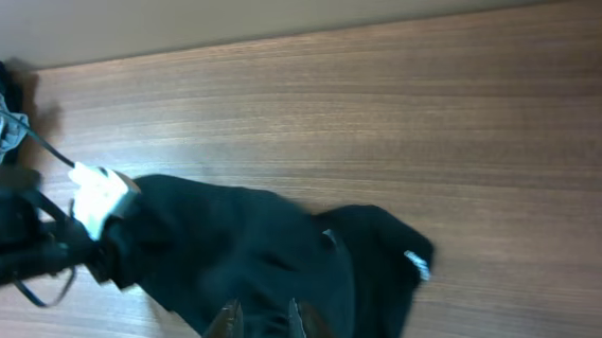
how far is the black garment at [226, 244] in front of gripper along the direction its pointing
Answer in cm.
Still 31 cm.
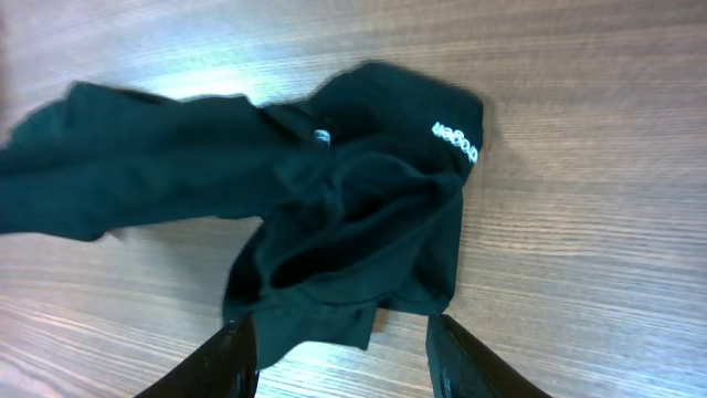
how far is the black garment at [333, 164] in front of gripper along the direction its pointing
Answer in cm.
Still 19 cm.
